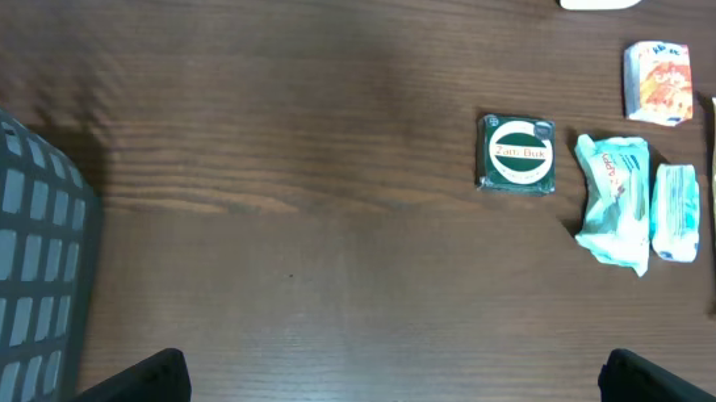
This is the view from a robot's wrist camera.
Wrist camera up/down from the tool axis toward the orange-and-white packet at x=657, y=61: Up
jaw tip to the dark green ointment box at x=514, y=137 distance: 31 cm
the orange-and-white packet at x=657, y=61 horizontal offset from tool tip: Right by 25 cm
approach-axis distance from the fingertips to the orange-and-white packet at x=657, y=61: 35 cm
